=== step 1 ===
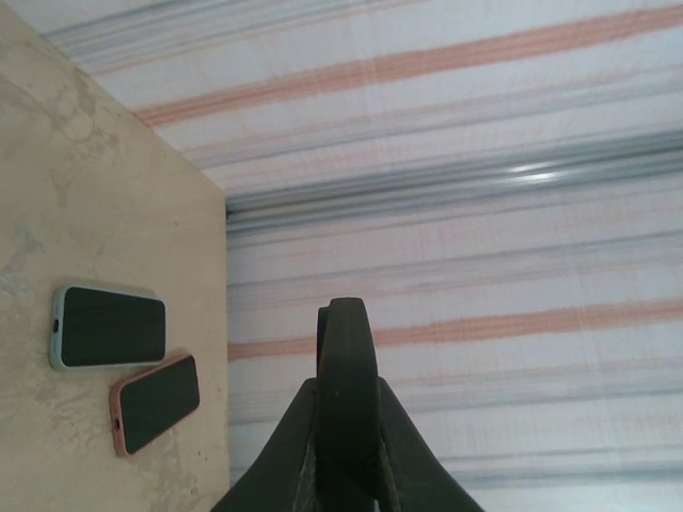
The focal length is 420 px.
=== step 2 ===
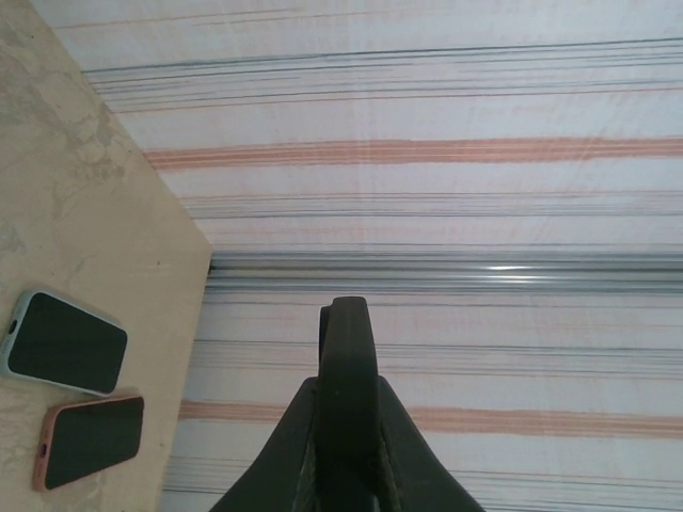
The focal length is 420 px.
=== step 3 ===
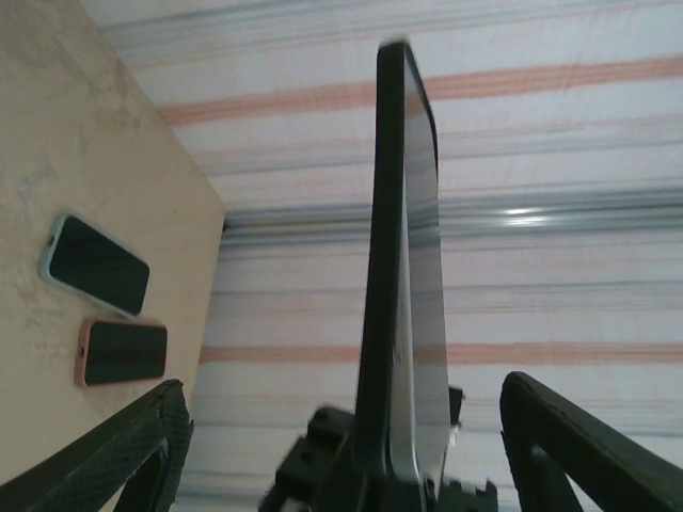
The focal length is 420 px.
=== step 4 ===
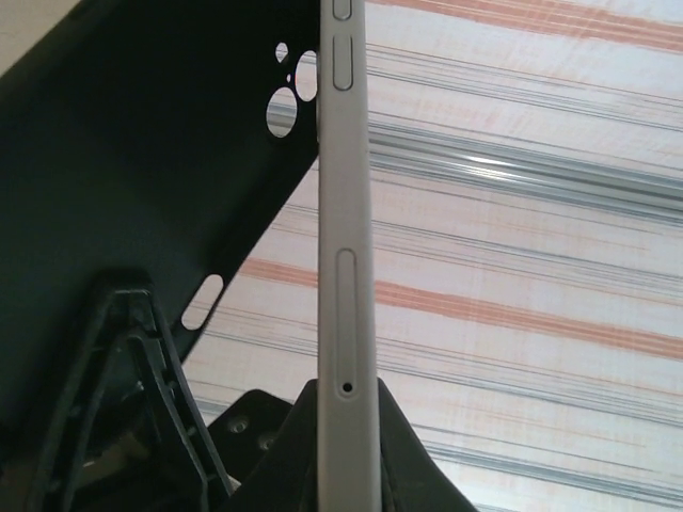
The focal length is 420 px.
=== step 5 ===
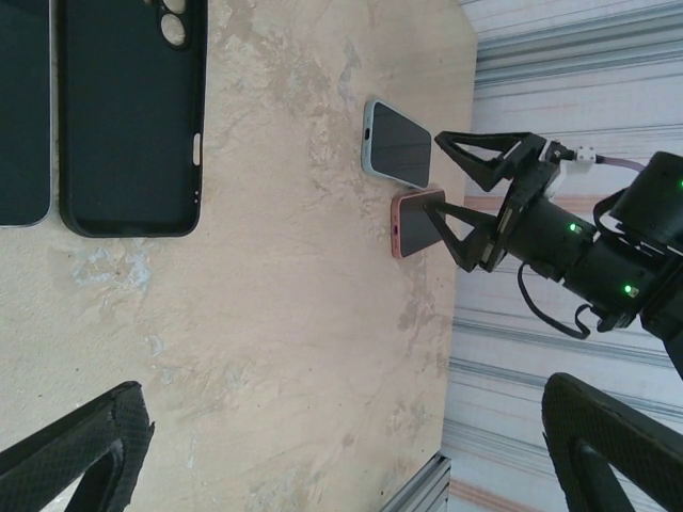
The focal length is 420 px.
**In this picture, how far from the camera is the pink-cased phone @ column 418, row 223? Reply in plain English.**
The distance between the lens and the pink-cased phone @ column 418, row 223 is 0.524 m.

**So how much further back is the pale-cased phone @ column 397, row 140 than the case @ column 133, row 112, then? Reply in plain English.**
The pale-cased phone @ column 397, row 140 is more remote from the camera than the case @ column 133, row 112 by 0.239 m.

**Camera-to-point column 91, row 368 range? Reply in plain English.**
From where the picture was taken, point column 91, row 368 is about 0.213 m away.

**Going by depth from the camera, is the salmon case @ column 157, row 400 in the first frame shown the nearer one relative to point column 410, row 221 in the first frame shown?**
yes

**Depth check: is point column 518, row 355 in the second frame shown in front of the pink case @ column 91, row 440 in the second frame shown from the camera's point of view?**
no

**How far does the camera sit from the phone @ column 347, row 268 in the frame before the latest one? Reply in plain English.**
The phone @ column 347, row 268 in the frame before the latest one has a depth from the camera of 0.074 m.

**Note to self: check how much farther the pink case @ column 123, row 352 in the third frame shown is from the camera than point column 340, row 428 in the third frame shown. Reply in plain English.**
The front-to-back separation from point column 340, row 428 in the third frame shown back to the pink case @ column 123, row 352 in the third frame shown is 0.278 m.

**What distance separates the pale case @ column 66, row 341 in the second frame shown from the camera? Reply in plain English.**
Looking through the camera, the pale case @ column 66, row 341 in the second frame shown is about 0.391 m away.

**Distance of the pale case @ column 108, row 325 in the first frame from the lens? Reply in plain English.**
Measured from the camera, the pale case @ column 108, row 325 in the first frame is 0.401 m away.

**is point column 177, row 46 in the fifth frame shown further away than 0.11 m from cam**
yes

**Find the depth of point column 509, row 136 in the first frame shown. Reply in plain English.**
Point column 509, row 136 in the first frame shown lies at roughly 0.621 m from the camera.

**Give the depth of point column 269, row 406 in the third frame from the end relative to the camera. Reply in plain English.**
The distance between the lens and point column 269, row 406 in the third frame from the end is 0.701 m.

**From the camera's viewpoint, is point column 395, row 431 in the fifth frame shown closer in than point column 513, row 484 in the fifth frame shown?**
yes

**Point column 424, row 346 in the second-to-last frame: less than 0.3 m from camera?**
no

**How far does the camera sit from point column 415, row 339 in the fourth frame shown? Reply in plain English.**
Measured from the camera, point column 415, row 339 in the fourth frame shown is 0.670 m away.

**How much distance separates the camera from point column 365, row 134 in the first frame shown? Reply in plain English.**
The picture puts point column 365, row 134 in the first frame shown at a depth of 0.594 m.

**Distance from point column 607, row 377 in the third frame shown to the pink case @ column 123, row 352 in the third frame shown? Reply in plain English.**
The distance from the pink case @ column 123, row 352 in the third frame shown to point column 607, row 377 in the third frame shown is 0.699 m.

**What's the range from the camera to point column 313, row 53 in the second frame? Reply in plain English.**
Point column 313, row 53 in the second frame sits 0.401 m from the camera.

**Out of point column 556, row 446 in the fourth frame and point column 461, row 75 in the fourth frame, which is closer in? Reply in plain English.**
Looking at point column 556, row 446 in the fourth frame and point column 461, row 75 in the fourth frame, what sits nearer the lens is point column 461, row 75 in the fourth frame.

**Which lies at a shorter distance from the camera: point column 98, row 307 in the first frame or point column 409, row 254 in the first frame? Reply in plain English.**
From the camera's viewpoint, the closer of point column 98, row 307 in the first frame and point column 409, row 254 in the first frame is point column 98, row 307 in the first frame.

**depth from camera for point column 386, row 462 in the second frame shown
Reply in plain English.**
Looking through the camera, point column 386, row 462 in the second frame shown is about 0.066 m away.

